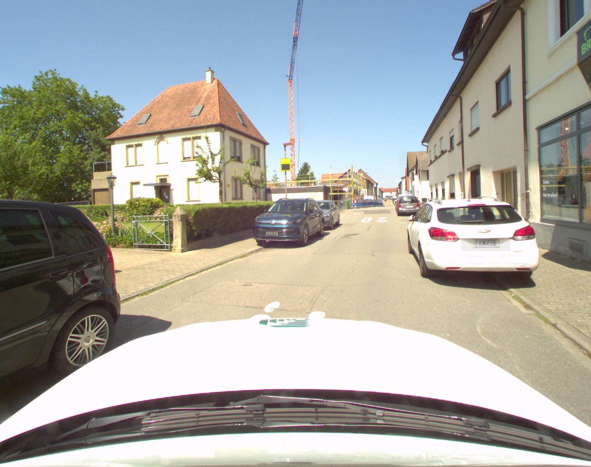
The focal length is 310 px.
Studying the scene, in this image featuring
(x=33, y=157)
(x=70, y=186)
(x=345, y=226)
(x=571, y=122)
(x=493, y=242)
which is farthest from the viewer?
(x=70, y=186)

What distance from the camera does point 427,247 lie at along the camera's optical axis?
5.71m

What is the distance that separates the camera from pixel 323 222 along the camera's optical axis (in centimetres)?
1385

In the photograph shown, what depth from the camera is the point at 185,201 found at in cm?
2592

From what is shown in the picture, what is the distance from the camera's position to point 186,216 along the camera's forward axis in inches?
367

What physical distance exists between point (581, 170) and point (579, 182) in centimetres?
32

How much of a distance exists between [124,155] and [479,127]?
27.7m

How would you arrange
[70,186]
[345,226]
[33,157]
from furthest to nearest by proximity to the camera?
[70,186]
[345,226]
[33,157]

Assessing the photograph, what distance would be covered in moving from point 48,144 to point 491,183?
1867 inches

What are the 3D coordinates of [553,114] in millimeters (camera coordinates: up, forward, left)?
(2892, 7662, -6287)

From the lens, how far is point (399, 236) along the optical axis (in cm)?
1268

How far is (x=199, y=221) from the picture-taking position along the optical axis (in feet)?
31.9

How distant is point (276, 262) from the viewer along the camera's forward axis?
8.14 meters

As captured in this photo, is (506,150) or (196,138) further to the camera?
(196,138)

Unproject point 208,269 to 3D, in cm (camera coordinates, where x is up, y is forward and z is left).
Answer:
(-84, 734, 208)

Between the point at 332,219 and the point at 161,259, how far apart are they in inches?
395

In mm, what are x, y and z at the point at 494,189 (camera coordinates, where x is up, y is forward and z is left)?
(1767, 12580, -7841)

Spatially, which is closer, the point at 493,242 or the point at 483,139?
the point at 493,242

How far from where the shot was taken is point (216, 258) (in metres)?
8.58

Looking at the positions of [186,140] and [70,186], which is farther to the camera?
[70,186]

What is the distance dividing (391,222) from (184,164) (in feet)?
57.0

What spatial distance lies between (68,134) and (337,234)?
134 ft

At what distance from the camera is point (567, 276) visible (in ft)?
19.5
